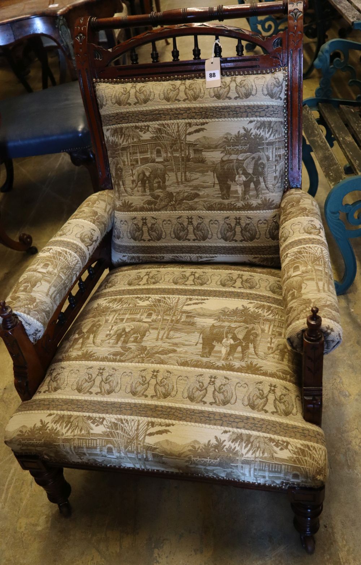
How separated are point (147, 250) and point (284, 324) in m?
0.49

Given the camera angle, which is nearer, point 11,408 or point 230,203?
point 230,203

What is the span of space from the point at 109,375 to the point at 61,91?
5.68ft

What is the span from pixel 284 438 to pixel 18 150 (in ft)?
5.72

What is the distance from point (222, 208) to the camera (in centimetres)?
127

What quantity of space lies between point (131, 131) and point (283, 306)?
0.62 metres

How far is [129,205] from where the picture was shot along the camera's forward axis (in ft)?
4.39

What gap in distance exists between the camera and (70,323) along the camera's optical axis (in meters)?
1.25

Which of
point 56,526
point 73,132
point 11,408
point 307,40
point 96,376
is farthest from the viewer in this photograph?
point 307,40

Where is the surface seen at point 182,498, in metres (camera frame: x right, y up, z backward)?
(0.00, -0.60, -1.28)

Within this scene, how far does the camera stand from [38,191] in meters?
2.78

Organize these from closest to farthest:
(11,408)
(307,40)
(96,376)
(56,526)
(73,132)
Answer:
1. (96,376)
2. (56,526)
3. (11,408)
4. (73,132)
5. (307,40)

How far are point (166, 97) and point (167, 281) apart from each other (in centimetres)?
49

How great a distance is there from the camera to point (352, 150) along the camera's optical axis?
180 centimetres

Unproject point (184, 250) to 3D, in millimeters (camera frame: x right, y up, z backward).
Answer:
(12, 95, -1352)

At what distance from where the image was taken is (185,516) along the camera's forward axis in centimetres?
124

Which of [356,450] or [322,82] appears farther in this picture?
[322,82]

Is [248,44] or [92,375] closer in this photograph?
[92,375]

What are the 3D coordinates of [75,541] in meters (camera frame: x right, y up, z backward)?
(-0.28, -0.68, -1.21)

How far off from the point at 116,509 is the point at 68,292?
2.04ft

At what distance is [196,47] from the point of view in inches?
48.2

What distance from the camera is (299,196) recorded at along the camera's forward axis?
47.7 inches

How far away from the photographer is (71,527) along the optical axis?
4.09ft
